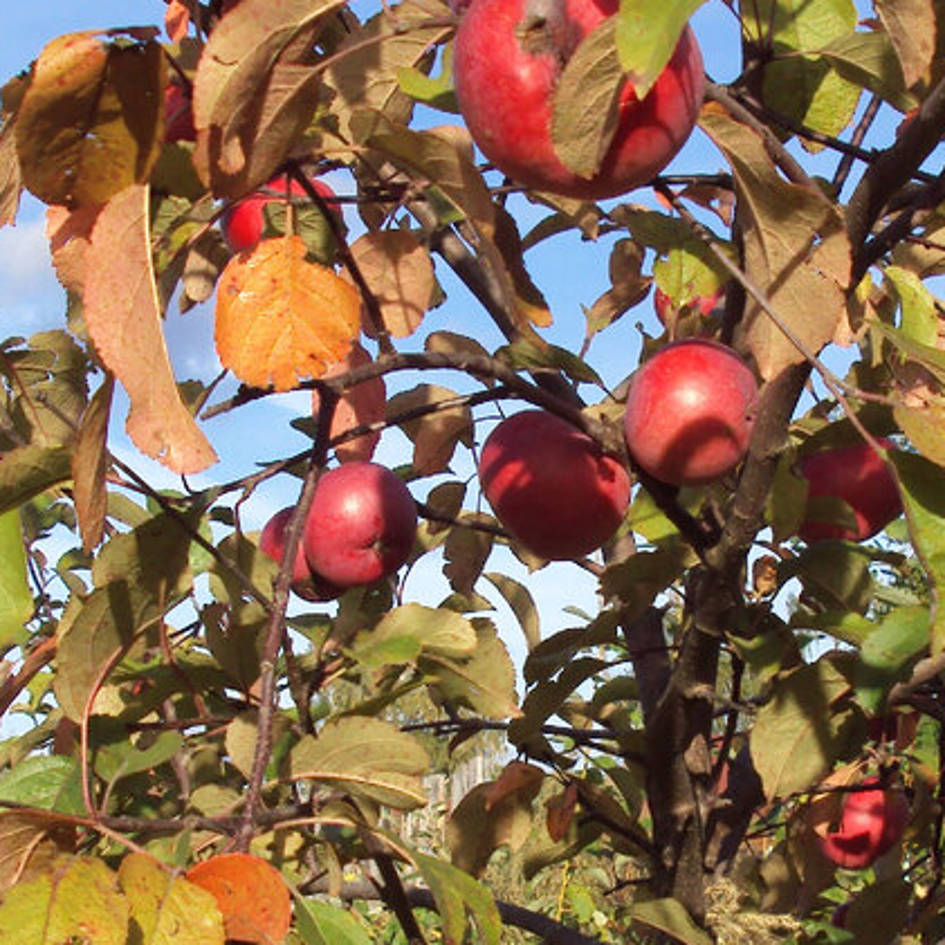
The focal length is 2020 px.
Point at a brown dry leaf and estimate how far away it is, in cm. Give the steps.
Position in the image: (126, 322)
Edges: (86, 214), (182, 474)
Span in the image = √((182 − 86)² + (474 − 214)²) = 277 px
Physical span ≈ 7.6 cm
Distance from the camera = focal length × physical span / span in the image = 2020 × 7.6 / 277 = 55.4 cm
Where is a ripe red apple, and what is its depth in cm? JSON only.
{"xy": [530, 75], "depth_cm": 56.9}
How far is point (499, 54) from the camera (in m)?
0.57
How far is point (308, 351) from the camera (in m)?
0.66
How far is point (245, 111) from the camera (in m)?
0.57
